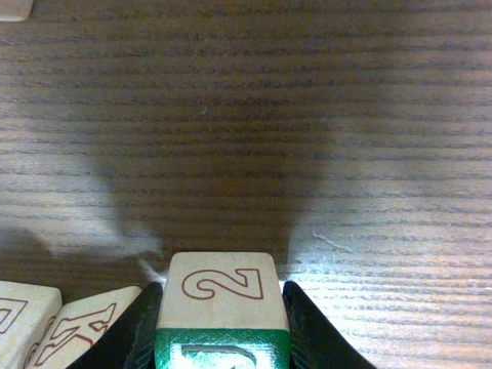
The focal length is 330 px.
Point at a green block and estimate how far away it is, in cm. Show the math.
Position in the image: (216, 347)
Opposite edges: (155, 348), (289, 348)
Apparent size = 289 - 155 = 134 px
Actual size ≈ 3.0 cm
Distance from the camera = focal length × actual size / apparent size = 330 × 3.0 / 134 = 7.4 cm
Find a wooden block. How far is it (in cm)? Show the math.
Position in the image: (223, 321)
Opposite edges: (160, 310), (284, 309)
Apparent size = √((284 - 160)² + (310 - 309)²) = 124 px
Actual size ≈ 2.9 cm
Distance from the camera = focal length × actual size / apparent size = 330 × 2.9 / 124 = 7.7 cm
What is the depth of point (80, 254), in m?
0.103
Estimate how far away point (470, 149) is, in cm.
8.4
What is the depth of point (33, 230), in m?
0.100
